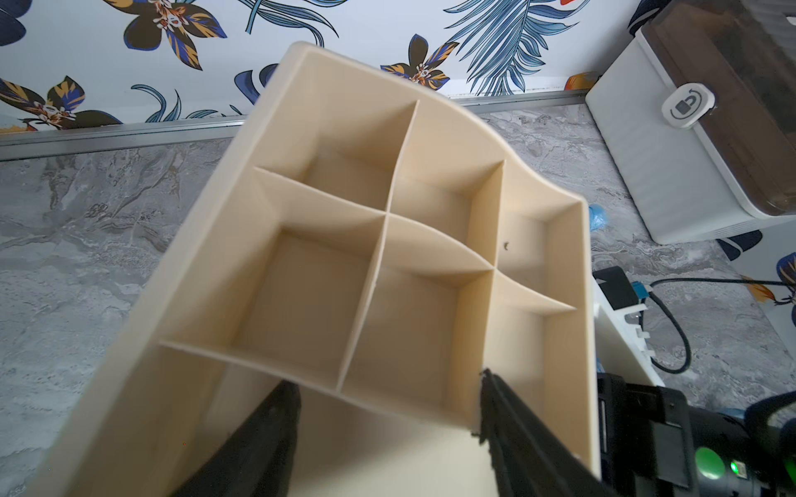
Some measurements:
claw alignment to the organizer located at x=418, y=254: right: 1.1 cm, up: 3.0 cm
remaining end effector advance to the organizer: 3.6 cm
